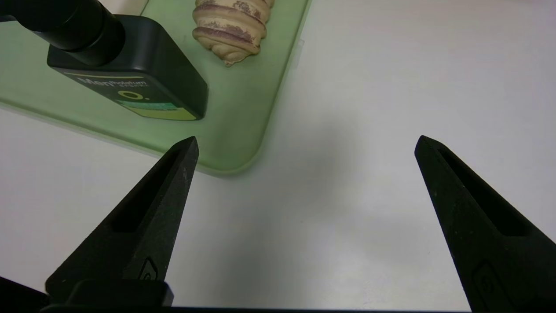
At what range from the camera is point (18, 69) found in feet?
0.923

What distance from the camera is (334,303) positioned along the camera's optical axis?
0.740 ft

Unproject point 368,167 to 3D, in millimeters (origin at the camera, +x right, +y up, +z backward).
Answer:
(77, -9, -241)

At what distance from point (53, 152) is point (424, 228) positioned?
0.337 meters

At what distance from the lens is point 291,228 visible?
238 millimetres

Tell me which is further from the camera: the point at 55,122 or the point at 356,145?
the point at 55,122

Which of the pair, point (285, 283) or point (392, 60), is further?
point (392, 60)

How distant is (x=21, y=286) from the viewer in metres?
0.249

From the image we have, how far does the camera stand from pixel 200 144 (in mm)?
254

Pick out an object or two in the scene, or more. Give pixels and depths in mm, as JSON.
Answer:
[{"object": "green tray", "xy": [244, 129], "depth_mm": 253}]

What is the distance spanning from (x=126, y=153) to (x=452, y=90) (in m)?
0.297

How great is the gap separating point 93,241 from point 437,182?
104 millimetres

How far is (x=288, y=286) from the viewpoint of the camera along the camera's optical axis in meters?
0.230

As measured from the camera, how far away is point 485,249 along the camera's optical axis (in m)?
0.071

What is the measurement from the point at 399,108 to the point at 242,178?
0.150 meters

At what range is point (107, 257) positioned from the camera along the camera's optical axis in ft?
0.213

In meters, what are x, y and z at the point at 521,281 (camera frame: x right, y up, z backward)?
(0.052, -0.027, -0.059)

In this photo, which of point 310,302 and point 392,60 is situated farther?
point 392,60
